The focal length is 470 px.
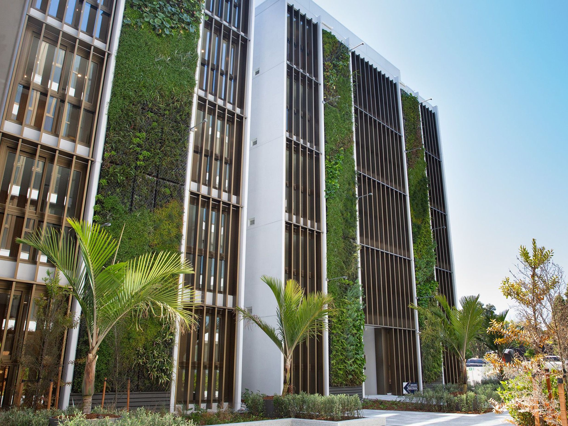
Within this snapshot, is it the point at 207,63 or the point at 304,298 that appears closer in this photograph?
the point at 304,298

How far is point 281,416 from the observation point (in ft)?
41.2

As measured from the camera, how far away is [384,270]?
23.2 m

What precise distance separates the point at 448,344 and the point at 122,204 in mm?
13574

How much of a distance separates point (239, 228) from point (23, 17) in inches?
588

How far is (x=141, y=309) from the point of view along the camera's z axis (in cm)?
964

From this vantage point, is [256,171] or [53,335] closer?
[53,335]

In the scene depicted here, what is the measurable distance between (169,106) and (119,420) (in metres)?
10.9

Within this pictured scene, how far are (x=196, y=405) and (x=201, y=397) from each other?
1056 millimetres

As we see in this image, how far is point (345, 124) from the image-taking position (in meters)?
23.1

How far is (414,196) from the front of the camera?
87.7ft

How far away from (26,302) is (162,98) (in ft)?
25.3

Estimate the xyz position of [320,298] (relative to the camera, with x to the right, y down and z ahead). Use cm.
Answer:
(103, 241, 1316)

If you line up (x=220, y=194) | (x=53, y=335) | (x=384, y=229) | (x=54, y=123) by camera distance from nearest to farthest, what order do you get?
1. (x=53, y=335)
2. (x=54, y=123)
3. (x=220, y=194)
4. (x=384, y=229)

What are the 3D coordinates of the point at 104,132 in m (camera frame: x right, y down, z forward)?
(-5.42, -2.42, 14.27)

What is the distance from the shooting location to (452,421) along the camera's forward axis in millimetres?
13332

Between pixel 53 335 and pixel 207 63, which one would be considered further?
pixel 207 63

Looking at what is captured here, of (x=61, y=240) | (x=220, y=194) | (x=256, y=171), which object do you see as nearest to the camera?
(x=61, y=240)

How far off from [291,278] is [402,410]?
6.26 metres

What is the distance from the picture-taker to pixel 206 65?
1795 centimetres

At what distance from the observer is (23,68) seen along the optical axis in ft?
43.3

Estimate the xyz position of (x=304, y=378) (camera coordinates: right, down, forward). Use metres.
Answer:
(0.77, 6.28, 17.80)

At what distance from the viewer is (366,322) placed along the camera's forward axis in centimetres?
2139
